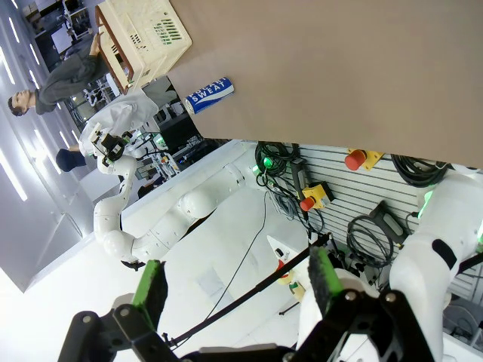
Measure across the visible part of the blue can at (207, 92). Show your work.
Physical size ≈ 4.9 cm
Edge pixels: (204, 87), (213, 103)
Size in the image = √((213 − 204)² + (103 − 87)²) = 18 px
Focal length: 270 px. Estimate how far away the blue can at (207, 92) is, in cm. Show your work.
Depth = focal length × physical size / size in the image = 270 × 4.9 / 18 = 73.5 cm
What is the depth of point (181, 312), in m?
2.132
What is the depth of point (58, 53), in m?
5.129
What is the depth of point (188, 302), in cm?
214.4
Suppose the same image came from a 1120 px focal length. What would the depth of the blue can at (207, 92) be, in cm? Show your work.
Depth = focal length × physical size / size in the image = 1120 × 4.9 / 18 = 304.9 cm
